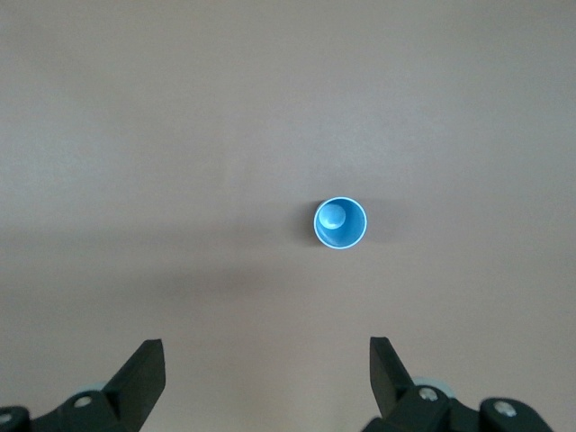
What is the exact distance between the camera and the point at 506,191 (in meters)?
0.62

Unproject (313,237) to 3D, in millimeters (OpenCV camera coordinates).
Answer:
(42, 36, 630)

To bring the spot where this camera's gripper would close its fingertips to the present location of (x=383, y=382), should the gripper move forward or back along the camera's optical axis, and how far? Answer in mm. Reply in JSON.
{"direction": "back", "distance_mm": 39}

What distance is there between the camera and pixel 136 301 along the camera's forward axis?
0.65 meters

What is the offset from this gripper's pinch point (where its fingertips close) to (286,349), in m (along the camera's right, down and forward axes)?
(0.004, 0.189, 0.489)

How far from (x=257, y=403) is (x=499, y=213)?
571 millimetres

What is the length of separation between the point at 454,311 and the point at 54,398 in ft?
2.56

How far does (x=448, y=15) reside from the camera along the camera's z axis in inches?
23.03

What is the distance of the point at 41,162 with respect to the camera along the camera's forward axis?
0.62 metres

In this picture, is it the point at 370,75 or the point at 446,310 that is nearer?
the point at 370,75

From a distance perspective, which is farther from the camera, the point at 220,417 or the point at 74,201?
the point at 220,417

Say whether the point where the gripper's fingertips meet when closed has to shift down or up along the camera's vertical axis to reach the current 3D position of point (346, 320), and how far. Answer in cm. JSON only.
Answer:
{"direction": "down", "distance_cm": 13.2}

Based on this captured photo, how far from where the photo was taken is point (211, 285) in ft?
2.10

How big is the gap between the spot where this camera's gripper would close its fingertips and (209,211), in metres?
0.49

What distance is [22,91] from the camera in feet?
2.00

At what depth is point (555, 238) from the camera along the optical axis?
2.044ft

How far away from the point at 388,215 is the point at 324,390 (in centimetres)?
35.3

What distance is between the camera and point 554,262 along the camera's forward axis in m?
0.63

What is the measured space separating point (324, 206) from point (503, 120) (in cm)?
34.7

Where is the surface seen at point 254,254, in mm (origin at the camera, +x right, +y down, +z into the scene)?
(-66, 67, 634)

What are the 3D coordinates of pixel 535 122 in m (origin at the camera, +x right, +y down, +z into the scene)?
(0.427, -0.165, 0.602)

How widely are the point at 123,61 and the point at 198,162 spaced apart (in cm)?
21.5

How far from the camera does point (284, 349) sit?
2.142ft

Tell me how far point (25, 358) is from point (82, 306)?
15.6 centimetres

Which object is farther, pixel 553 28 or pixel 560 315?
pixel 560 315
